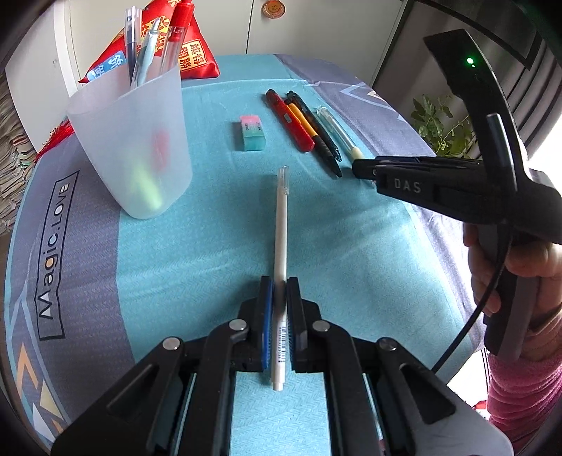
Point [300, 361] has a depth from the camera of 0.064 m.
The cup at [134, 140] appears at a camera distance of 0.083 m.
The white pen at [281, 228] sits 0.143 m from the camera.
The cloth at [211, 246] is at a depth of 0.133 m.
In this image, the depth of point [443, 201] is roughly 0.078 m.
